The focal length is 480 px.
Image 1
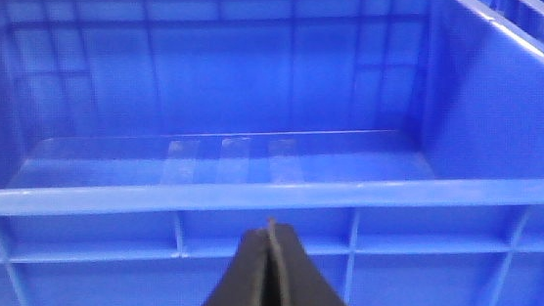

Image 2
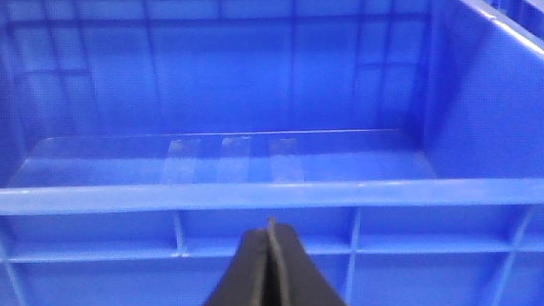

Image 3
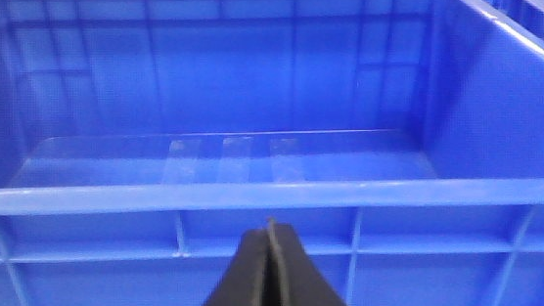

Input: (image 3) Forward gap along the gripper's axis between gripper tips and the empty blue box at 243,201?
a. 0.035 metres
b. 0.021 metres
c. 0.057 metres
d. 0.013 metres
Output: c
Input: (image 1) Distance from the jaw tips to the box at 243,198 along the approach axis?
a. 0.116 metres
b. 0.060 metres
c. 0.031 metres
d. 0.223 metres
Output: b
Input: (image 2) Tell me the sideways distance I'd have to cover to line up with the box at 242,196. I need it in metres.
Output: Left: 0.010 metres.
